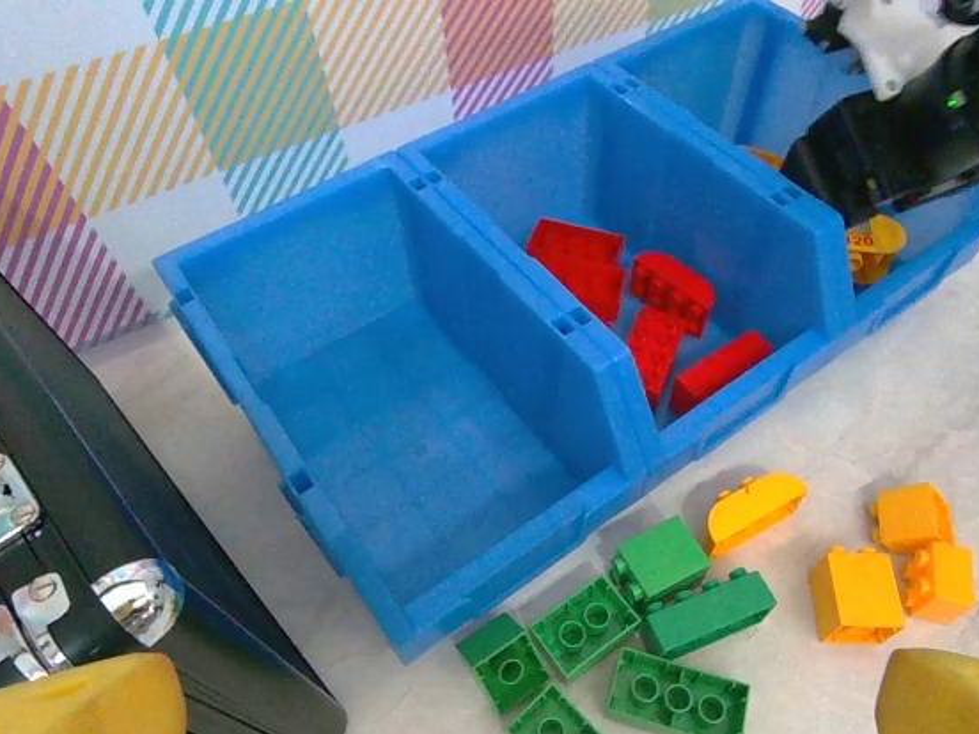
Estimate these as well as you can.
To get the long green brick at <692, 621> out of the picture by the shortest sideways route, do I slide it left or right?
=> right
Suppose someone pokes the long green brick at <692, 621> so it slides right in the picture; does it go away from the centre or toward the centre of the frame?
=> away from the centre
